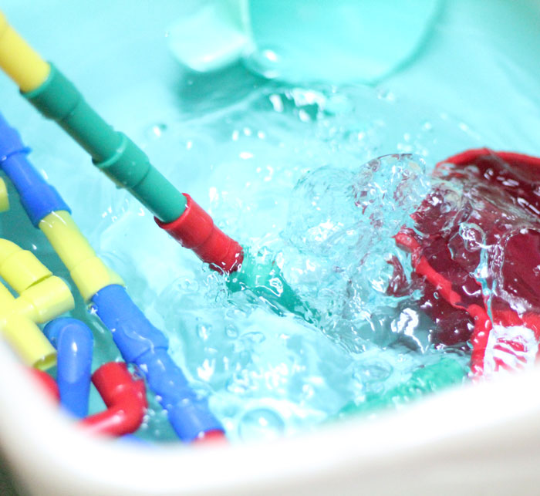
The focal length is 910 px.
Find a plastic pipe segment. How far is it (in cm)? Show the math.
Location: (154, 362)
Opposite edges: (103, 288), (204, 435)
Span in pixels = √((204 - 103)² + (435 - 288)²) = 178 px
True span ≈ 11.0 cm
Depth = focal length × true span / span in pixels = 910 × 11.0 / 178 = 56.2 cm
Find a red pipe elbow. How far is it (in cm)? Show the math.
Location: (117, 401)
Opposite edges: (116, 435), (119, 362)
Span in pixels = √((119 - 116)² + (435 - 362)²) = 73 px
True span ≈ 4.3 cm
Depth = focal length × true span / span in pixels = 910 × 4.3 / 73 = 53.6 cm
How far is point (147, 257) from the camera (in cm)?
69.8
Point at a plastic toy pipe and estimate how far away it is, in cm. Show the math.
Location: (72, 362)
Opposite edges: (66, 317), (79, 417)
Span in pixels = √((79 - 66)² + (417 - 317)²) = 101 px
True span ≈ 6.1 cm
Depth = focal length × true span / span in pixels = 910 × 6.1 / 101 = 55.0 cm
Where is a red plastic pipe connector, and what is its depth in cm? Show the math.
Location: (204, 237)
Opposite edges: (154, 217), (237, 266)
Span in pixels = √((237 - 154)² + (266 - 217)²) = 96 px
True span ≈ 6.3 cm
Depth = focal length × true span / span in pixels = 910 × 6.3 / 96 = 59.7 cm
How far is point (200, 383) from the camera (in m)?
0.601
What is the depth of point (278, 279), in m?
0.645
